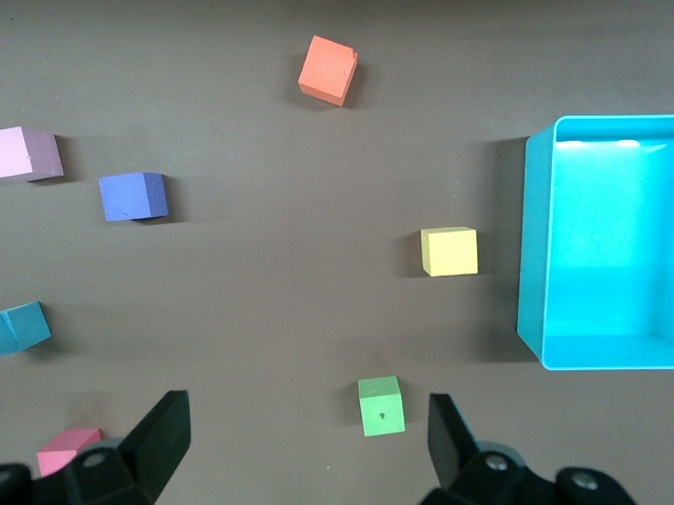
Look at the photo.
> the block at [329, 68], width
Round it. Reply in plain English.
Approximately 0.06 metres.
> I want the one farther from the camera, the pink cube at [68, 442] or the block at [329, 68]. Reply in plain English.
The pink cube is deeper.
